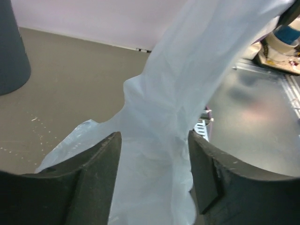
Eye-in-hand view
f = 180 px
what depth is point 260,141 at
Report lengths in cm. About 54.5 centimetres from the camera.
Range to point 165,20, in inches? Its depth is about 24.9 inches.
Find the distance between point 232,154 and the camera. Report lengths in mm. It's roughly 496 millimetres from the lens.
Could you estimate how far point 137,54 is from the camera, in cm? Roughly 63.9 centimetres from the viewpoint.
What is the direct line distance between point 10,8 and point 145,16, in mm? Estimated: 386 millimetres.
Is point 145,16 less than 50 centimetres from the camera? no
